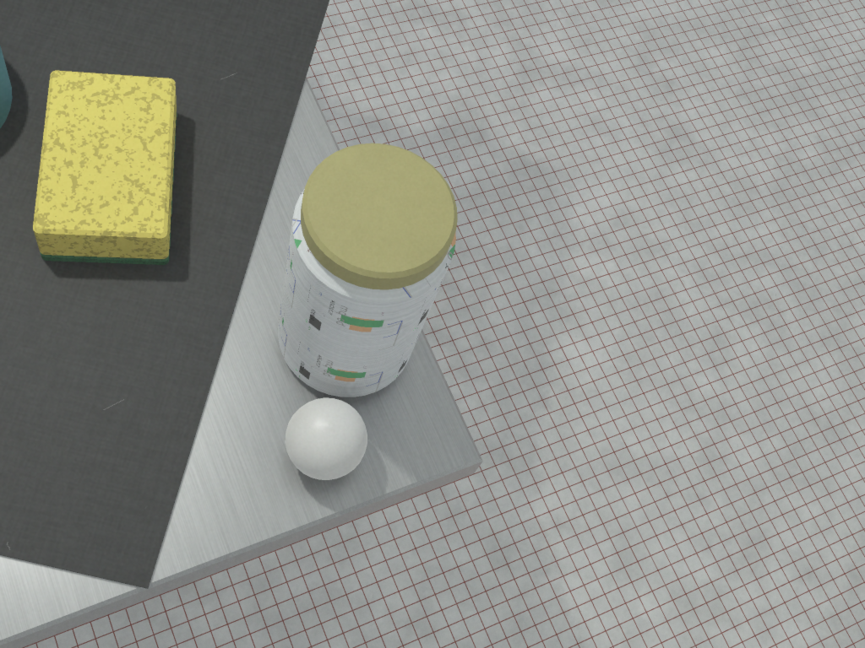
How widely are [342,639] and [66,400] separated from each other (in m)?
0.86

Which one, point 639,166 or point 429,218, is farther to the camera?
point 639,166

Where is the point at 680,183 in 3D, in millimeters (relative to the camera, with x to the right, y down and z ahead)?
(405, -230, 1735)

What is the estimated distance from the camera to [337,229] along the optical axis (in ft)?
1.53

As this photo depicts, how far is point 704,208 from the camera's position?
1722 mm

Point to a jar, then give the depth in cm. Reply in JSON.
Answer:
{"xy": [364, 267], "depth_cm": 46.1}

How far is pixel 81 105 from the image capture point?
596 mm

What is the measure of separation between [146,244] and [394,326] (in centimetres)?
16.1

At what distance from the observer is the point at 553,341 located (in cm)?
156.8

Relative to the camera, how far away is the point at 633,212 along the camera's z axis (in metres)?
1.69

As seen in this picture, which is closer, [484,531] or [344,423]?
[344,423]

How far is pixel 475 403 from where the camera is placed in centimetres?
150.2

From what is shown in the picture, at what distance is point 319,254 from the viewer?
1.532 feet

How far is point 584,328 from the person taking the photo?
1.59m

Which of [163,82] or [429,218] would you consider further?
[163,82]

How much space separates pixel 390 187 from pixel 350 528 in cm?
97.5

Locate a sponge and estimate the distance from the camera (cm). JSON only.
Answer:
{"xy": [106, 169], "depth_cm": 58.2}

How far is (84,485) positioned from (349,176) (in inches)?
8.42

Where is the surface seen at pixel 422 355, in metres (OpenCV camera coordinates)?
(-0.006, 0.018, 0.610)
